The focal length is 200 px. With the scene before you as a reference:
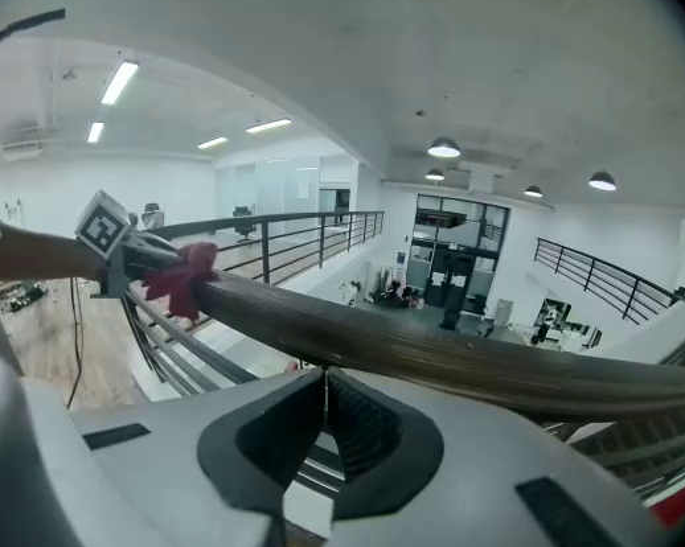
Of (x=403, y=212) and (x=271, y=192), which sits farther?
(x=403, y=212)

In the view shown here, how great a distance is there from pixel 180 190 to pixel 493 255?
11.44 metres

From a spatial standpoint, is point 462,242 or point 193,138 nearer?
point 193,138

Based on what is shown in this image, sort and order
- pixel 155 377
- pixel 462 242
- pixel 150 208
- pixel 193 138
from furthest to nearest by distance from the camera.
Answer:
pixel 462 242 > pixel 193 138 > pixel 150 208 > pixel 155 377

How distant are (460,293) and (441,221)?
9.955 feet

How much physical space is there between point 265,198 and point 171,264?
19.612 ft

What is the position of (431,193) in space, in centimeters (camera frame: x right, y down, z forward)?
(323.7, -286.9, 668.0)

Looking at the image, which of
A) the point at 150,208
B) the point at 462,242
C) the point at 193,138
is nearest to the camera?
the point at 150,208

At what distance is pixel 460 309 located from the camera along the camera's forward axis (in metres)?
7.73

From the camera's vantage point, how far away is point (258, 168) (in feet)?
17.32

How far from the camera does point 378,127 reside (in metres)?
4.33

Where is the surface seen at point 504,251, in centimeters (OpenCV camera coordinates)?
(611.3, -81.8, 647.0)

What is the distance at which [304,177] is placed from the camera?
16.153ft

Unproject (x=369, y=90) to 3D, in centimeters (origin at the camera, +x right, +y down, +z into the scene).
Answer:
(57.7, -351.4, 305.5)

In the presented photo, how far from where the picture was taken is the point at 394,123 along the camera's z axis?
4312mm

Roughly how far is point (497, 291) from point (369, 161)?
22.659ft

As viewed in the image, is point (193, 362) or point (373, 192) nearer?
point (193, 362)

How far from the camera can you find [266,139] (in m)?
5.01

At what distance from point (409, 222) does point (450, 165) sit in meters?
2.48

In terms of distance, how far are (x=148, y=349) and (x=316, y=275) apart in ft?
7.36

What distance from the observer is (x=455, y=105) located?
3.02 metres

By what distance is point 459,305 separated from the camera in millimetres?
7716

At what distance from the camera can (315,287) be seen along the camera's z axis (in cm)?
253.5
